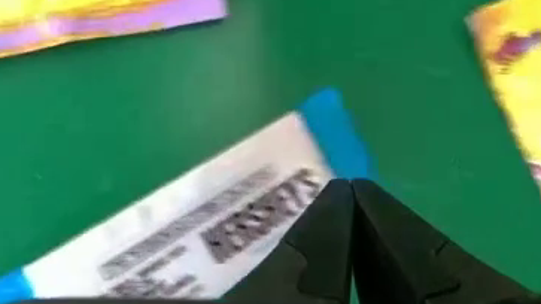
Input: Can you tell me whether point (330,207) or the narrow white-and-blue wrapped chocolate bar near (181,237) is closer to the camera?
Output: Point (330,207).
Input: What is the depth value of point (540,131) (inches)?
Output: Approximately 5.6 in.
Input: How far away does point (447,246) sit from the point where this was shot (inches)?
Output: Approximately 2.8 in.
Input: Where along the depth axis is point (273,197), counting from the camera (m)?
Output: Approximately 0.120 m.
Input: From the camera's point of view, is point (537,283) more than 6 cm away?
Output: Yes.
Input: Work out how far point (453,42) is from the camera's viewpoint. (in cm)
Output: Approximately 14.6 cm.
